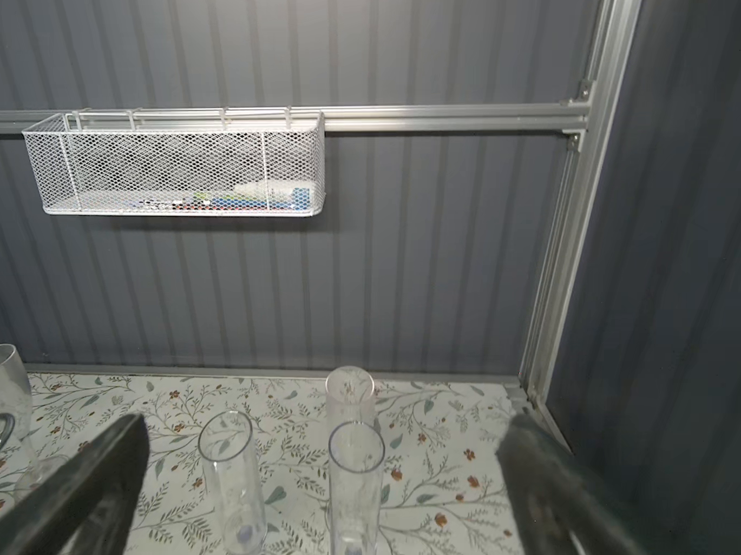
gripper cam: up or down to line up with the upright flutes at [232, 473]?
Down from the camera's view.
Give the horizontal offset in the image from the fingertips to the upright flutes at [232, 473]. No need to be exact.
Roughly 3 inches left.
What's the forward offset of the upright flutes at [232, 473] from the fingertips along the tool axis? No need to be exact.
5 inches forward.
